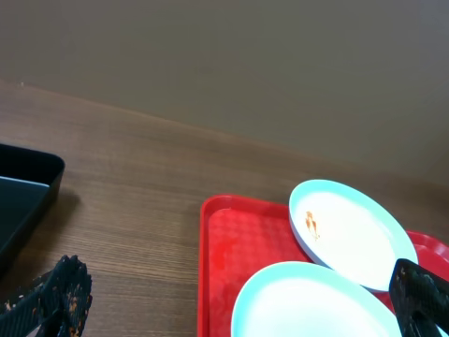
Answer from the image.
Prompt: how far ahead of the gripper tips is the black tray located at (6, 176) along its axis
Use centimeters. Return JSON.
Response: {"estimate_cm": 21.9}

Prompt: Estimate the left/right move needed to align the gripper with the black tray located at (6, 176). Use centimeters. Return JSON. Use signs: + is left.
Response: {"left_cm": 25.5}

